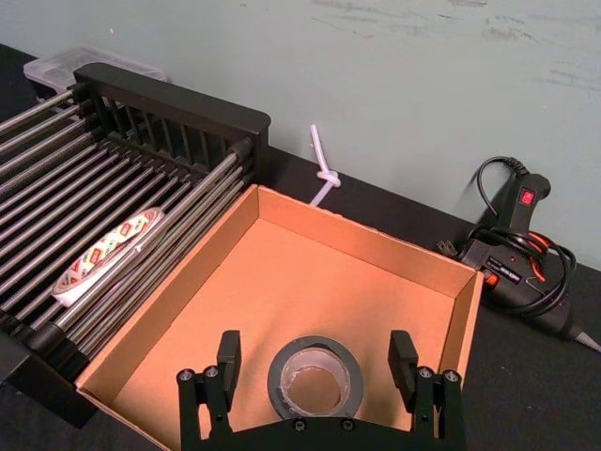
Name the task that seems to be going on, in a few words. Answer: Picking or placing a roll of tape
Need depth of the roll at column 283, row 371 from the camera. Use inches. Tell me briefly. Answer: Around 9.1in.
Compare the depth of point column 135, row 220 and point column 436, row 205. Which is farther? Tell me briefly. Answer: Point column 436, row 205 is the farther one.
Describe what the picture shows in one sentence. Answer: An open black gripper is over a shallow cardboard box containing a roll of grey tape, with a rack of metal rollers holding a white patterned object to the left, a knotted light purple strip behind, and a black corded tool to the right, all on a dark surface against a grey-green wall.
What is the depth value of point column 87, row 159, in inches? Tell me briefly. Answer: 15.5in.
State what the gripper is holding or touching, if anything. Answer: The gripper doesn't appear to be holding anything; its jaws are open on either side of a roll of tape.
